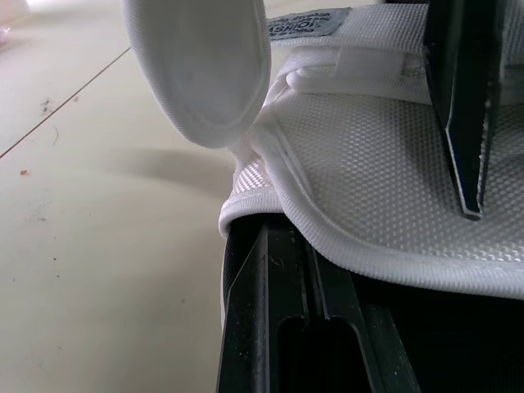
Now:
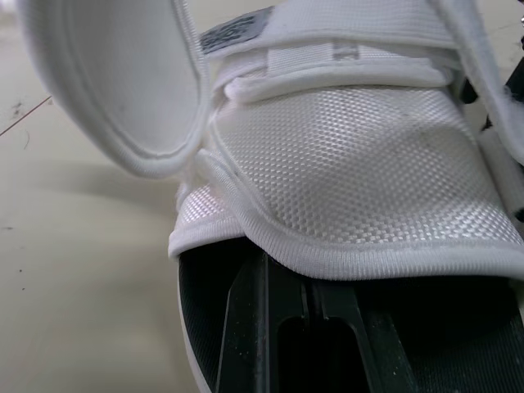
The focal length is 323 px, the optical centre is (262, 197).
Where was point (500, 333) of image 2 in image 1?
out of view
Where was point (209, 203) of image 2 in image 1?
moved
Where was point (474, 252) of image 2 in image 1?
out of view
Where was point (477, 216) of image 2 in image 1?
out of view
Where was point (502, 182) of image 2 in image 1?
out of view
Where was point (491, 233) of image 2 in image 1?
out of view
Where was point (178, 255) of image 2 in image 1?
on the gripper
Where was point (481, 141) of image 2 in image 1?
out of view
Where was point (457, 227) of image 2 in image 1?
out of view
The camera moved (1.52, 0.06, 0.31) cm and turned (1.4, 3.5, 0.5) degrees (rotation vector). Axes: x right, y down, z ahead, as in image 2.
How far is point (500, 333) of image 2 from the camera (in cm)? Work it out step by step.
Match in image 1: out of view, so can't triangulate
Estimated depth ≈ 6.8 cm
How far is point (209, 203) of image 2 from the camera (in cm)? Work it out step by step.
Match in image 1: it moved, so can't triangulate
Estimated depth ≈ 8.2 cm
